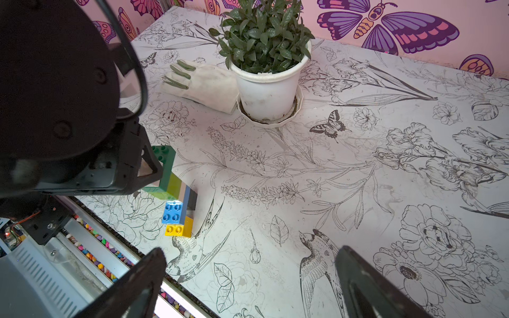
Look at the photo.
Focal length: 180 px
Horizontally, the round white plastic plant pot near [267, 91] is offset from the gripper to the right.
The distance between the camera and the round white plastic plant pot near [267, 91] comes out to 34.8cm.
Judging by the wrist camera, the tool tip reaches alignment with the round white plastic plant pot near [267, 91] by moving up.
